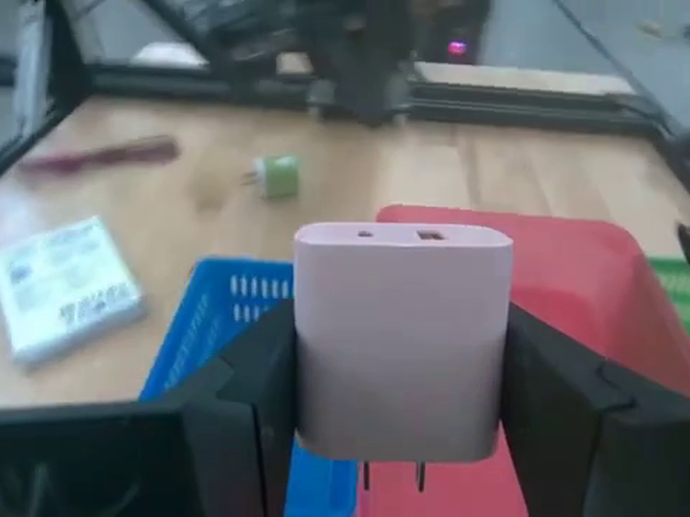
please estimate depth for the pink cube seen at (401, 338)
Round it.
It's 8 centimeters away.
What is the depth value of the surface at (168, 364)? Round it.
The depth is 26 centimeters.
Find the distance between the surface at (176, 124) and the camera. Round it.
56 centimeters.
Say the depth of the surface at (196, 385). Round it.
Maybe 6 centimeters.
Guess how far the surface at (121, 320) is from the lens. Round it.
The surface at (121, 320) sits about 34 centimeters away.
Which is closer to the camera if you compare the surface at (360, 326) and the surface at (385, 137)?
That would be the surface at (360, 326).
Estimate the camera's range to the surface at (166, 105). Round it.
It's roughly 59 centimeters from the lens.
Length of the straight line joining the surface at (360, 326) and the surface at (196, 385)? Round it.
About 3 centimeters.
